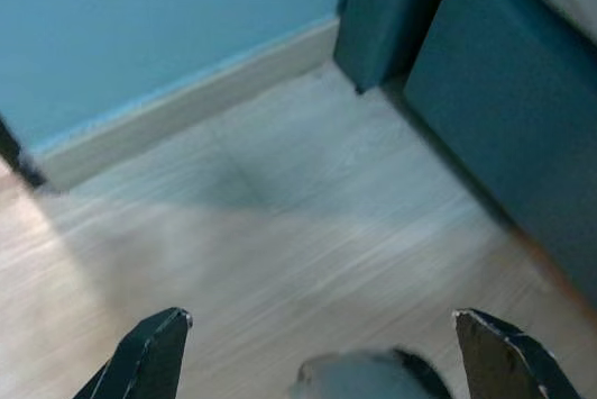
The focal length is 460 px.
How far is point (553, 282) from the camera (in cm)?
57.1
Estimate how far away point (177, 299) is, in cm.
51.8
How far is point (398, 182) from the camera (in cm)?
61.6
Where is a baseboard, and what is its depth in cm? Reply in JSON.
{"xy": [184, 102], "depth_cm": 58.6}
